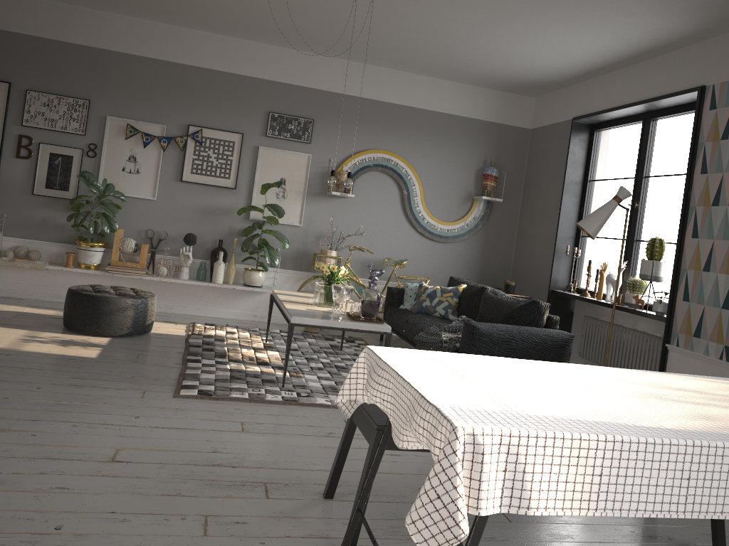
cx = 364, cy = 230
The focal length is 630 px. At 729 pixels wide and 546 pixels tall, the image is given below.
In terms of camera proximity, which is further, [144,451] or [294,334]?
[294,334]

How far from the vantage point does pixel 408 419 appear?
62.1 inches

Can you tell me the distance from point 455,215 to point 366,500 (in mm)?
5530

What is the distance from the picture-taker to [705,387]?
220cm

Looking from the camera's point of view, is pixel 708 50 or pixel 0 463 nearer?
pixel 0 463

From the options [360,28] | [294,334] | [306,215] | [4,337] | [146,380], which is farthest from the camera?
[306,215]

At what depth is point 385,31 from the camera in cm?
583

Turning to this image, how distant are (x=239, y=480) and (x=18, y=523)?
88 cm

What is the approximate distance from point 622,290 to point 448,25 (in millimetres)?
2889

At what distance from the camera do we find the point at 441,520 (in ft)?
4.22

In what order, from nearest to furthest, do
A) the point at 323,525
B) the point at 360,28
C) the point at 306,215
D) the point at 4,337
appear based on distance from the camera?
the point at 323,525 → the point at 4,337 → the point at 360,28 → the point at 306,215

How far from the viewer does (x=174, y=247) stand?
6.67 meters

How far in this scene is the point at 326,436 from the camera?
11.4 feet

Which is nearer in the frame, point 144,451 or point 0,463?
point 0,463

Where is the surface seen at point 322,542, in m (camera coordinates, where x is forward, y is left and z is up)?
(2.32, 0.16, -1.15)

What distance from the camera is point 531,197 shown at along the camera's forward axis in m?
7.35

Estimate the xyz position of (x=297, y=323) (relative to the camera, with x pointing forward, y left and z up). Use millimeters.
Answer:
(4274, 452, -633)

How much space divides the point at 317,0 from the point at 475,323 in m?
2.94

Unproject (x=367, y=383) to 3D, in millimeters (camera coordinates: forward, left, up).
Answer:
(1914, -10, -467)

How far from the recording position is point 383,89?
281 inches

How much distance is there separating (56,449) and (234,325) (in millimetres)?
3625

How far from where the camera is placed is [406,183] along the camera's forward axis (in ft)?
23.6

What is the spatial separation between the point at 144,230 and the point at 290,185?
1.60 metres
